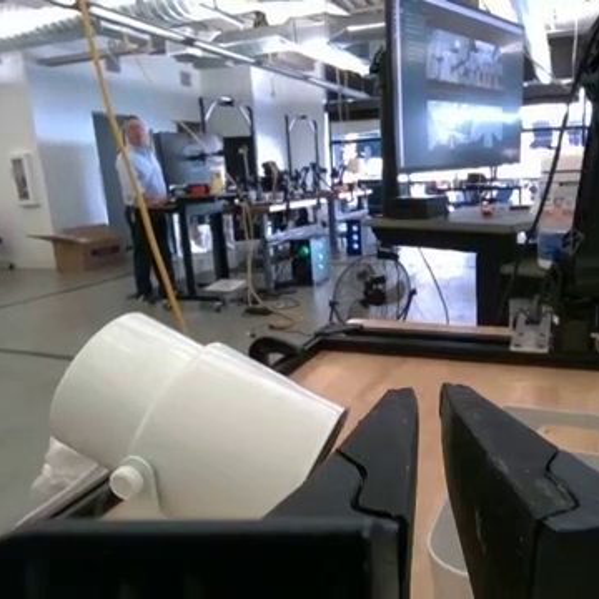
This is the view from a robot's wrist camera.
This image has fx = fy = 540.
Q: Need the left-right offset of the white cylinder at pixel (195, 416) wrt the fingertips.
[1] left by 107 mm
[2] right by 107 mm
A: 1
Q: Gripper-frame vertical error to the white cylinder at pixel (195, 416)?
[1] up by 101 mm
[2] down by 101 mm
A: 2
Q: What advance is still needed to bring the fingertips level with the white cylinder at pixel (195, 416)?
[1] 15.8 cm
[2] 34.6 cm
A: 1
